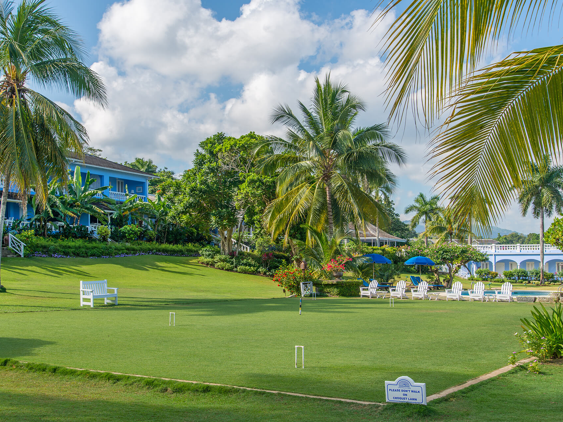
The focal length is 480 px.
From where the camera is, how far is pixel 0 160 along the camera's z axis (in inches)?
704

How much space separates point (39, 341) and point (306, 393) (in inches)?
222

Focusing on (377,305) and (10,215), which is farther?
(10,215)

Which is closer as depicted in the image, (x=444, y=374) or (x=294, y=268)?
(x=444, y=374)

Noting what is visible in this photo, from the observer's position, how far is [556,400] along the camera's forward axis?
5.58 m

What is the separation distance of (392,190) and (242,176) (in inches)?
391

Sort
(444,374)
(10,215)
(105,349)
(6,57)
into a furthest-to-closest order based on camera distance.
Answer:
(10,215) > (6,57) > (105,349) > (444,374)

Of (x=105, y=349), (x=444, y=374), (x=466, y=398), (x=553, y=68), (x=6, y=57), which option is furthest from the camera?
(x=6, y=57)

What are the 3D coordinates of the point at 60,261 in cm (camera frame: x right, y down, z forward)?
(-1256, 290, 2691)

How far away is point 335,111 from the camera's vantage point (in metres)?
26.3

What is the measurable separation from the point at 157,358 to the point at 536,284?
45176 mm

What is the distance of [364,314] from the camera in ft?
48.7

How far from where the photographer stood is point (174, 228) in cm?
3890

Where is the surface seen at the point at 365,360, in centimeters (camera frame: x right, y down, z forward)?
(132, 236, 757)

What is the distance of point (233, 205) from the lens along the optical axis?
3271 centimetres

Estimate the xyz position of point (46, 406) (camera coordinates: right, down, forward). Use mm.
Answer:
(-2504, 2088, 5039)

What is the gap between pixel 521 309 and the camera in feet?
56.8

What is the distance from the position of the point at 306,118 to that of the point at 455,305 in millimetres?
12652

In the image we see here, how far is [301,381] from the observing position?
6.13 m

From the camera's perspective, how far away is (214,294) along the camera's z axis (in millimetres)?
22852

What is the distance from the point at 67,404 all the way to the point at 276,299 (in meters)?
15.9

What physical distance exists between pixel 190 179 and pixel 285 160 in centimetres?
863

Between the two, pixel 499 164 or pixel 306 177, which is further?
pixel 306 177
